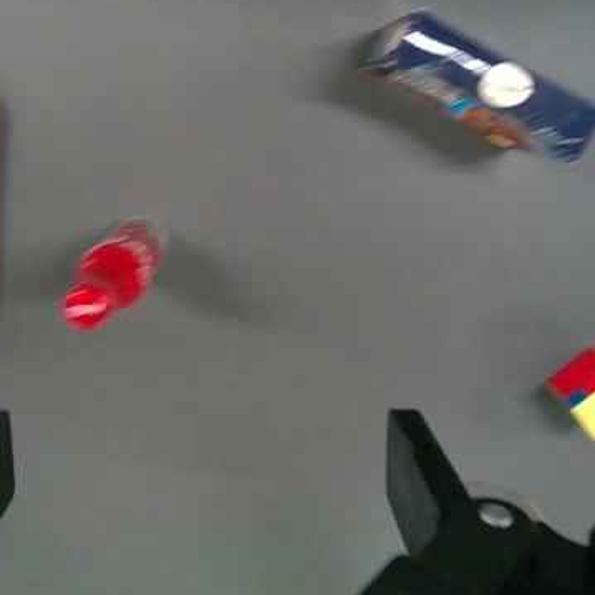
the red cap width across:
0.033 m
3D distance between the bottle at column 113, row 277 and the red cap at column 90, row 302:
0.042 m
